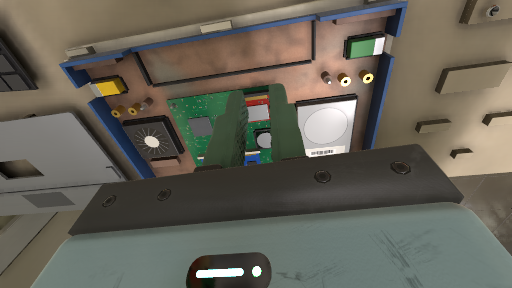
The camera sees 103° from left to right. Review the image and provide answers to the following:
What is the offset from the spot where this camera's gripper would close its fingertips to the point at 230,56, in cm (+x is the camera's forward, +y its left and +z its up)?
(2.6, 2.3, 4.2)

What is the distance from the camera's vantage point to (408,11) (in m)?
0.160

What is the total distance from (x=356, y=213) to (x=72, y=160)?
0.316m

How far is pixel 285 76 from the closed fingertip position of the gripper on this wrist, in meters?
0.051

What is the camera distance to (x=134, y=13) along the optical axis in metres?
0.166

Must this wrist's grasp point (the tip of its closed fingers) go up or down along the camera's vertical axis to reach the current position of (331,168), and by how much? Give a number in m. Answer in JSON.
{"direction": "down", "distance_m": 0.039}

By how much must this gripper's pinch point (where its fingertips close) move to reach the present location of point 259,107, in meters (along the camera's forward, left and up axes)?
(0.042, -0.002, 0.002)

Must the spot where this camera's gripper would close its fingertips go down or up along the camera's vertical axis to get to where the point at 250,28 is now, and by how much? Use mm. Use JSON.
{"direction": "up", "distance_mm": 57}

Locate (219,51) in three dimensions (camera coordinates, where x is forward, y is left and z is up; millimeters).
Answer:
(173, 31, 78)

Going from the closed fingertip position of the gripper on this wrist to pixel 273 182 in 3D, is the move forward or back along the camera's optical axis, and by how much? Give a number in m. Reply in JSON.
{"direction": "back", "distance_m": 0.088}

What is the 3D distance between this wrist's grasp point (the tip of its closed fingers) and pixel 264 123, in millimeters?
61

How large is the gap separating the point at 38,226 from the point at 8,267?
0.073m

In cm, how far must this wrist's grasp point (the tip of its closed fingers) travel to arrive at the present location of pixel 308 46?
6.6

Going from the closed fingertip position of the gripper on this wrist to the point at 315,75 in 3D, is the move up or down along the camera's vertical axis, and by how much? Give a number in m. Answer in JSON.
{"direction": "up", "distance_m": 0.029}

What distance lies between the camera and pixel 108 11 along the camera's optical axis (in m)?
0.166

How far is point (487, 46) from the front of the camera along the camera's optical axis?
0.173 metres

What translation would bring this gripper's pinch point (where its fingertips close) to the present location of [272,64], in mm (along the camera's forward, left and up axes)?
(29, -13, 37)

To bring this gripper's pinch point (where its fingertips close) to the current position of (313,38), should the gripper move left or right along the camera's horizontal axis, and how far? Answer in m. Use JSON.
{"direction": "right", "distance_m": 0.043}

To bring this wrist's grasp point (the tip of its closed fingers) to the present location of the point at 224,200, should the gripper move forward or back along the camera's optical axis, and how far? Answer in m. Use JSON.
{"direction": "back", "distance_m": 0.089}

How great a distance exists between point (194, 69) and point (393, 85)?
0.187 m
